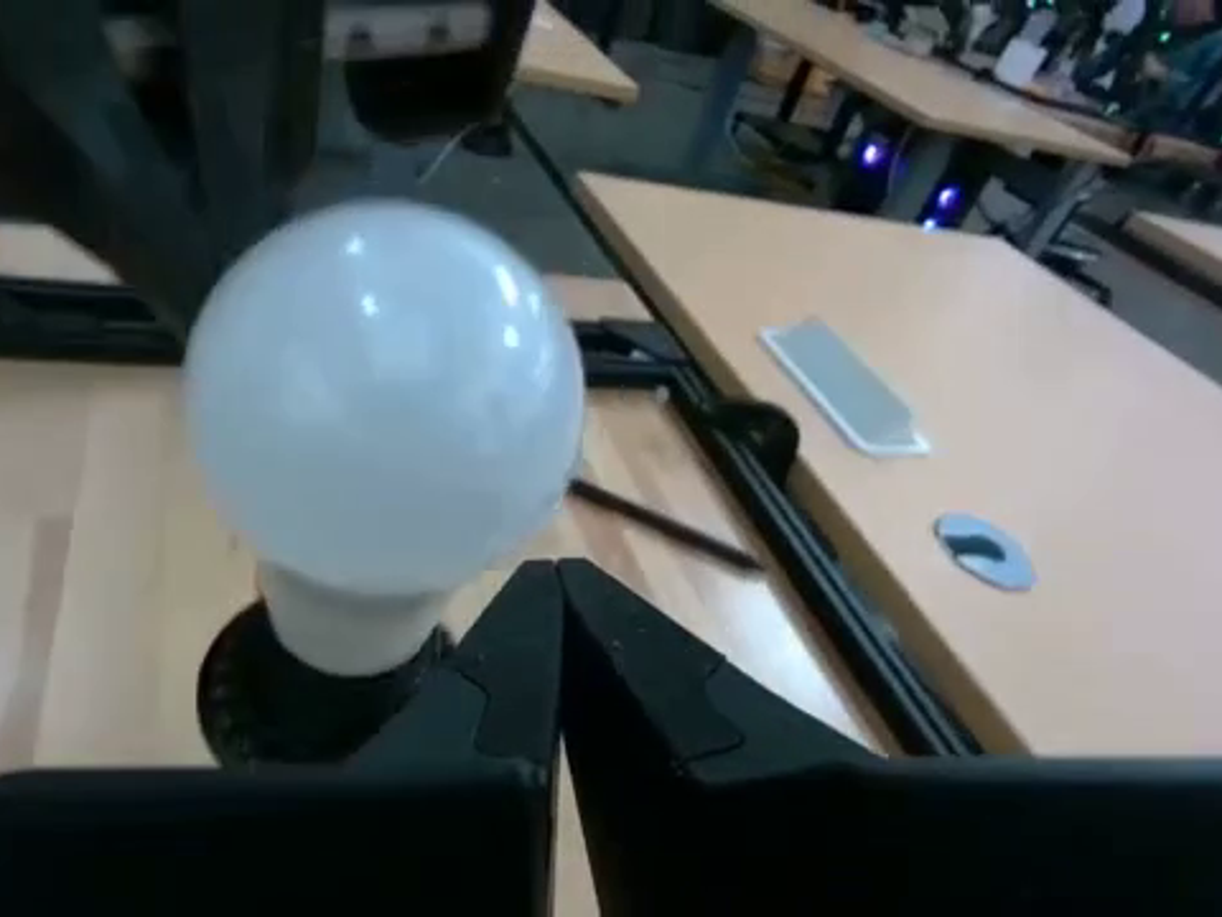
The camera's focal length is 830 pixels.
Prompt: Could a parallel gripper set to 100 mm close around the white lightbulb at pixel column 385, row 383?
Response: Yes

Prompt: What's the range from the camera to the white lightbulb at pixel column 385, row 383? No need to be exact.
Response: Roughly 4 in from the viewpoint.

